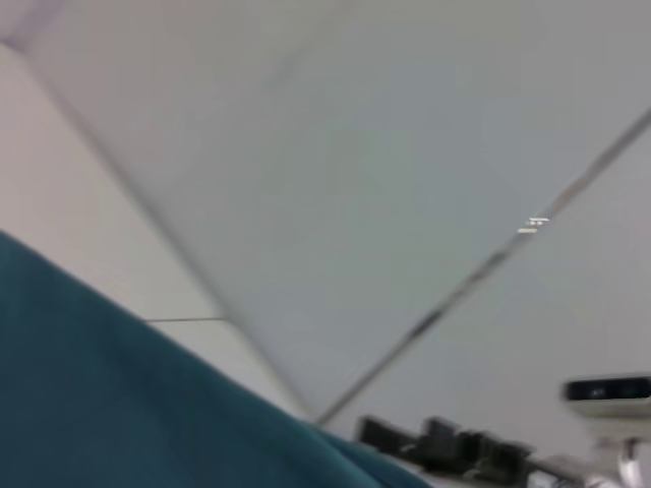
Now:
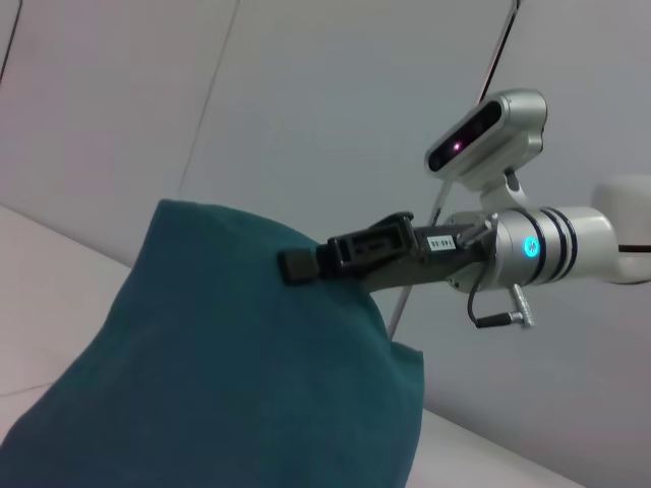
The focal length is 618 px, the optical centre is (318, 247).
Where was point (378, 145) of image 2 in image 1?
[425, 190]
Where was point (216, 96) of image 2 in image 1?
[277, 55]
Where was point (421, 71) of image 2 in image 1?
[507, 133]
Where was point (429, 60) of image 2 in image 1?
[521, 126]
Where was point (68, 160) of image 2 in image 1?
[92, 48]
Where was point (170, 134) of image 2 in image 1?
[211, 72]
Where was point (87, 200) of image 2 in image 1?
[94, 100]
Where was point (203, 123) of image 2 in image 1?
[252, 77]
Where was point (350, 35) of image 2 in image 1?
[449, 58]
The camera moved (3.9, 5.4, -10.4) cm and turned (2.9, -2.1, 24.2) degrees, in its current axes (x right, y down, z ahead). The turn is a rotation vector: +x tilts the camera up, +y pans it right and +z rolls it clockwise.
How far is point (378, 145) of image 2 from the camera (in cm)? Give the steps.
Same point in image 1: (425, 190)
Lens distortion: small
With the camera's turn undone = (425, 190) rotated by (-2.9, 2.1, -24.2) degrees = (421, 177)
Disparity in x = 421 - 378 = 43 px
Pixels from centre = 421 - 318 = 103 px
Depth = (focal length * move right - pixels from centre * move ahead) / disparity = (618 * 3.9 - 103 * (-10.4)) / 43 = (2410.2 - (-1071.2)) / 43 = 3481.4 / 43 = 81.0 cm
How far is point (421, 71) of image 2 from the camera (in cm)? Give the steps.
Same point in image 1: (507, 133)
Lens distortion: small
With the camera's turn undone = (507, 133) rotated by (-2.9, 2.1, -24.2) degrees = (472, 91)
Disparity in x = 472 - 421 = 51 px
Pixels from centre = 472 - 318 = 154 px
Depth = (focal length * move right - pixels from centre * move ahead) / disparity = (618 * 3.9 - 154 * (-10.4)) / 51 = (2410.2 - (-1601.6)) / 51 = 4011.8 / 51 = 78.7 cm
